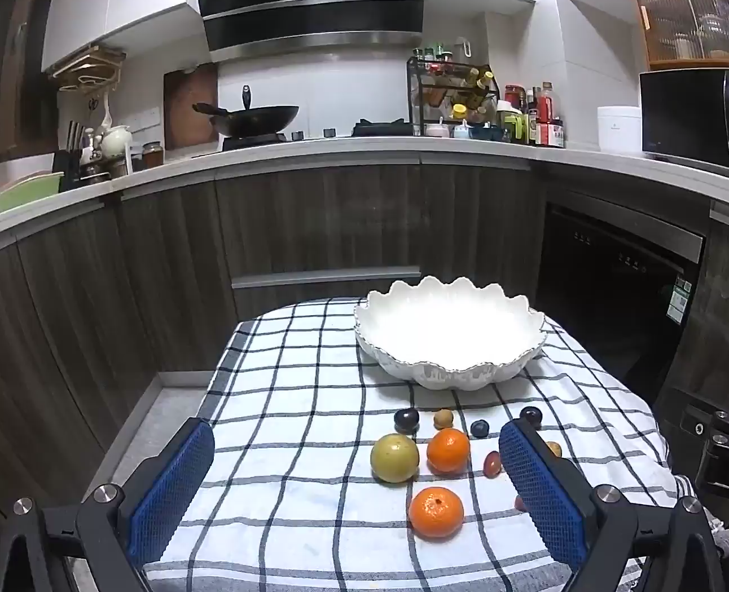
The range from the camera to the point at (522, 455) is 9 centimeters.
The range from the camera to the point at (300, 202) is 95 centimeters.
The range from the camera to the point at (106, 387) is 80 centimeters.
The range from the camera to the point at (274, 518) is 26 centimeters.
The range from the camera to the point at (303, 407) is 41 centimeters.
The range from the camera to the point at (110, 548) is 4 centimeters.
